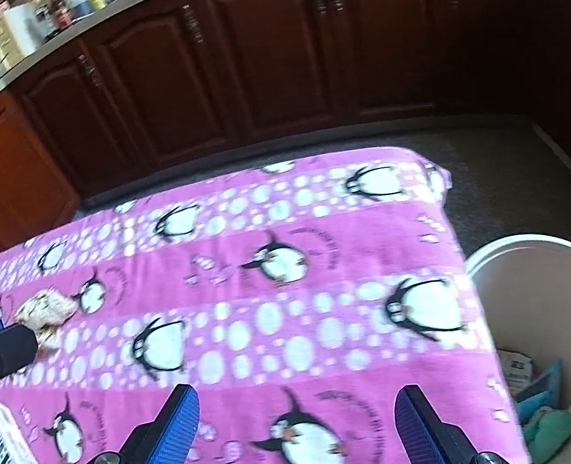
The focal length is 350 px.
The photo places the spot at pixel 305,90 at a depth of 117.5 cm.
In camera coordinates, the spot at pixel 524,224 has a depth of 89.3 cm.
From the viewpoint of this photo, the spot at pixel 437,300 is 21.2 cm away.
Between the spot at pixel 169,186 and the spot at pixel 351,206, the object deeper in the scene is the spot at pixel 169,186.
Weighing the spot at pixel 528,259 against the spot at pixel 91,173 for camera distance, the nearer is the spot at pixel 528,259.
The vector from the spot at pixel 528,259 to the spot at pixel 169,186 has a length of 133.2 cm.
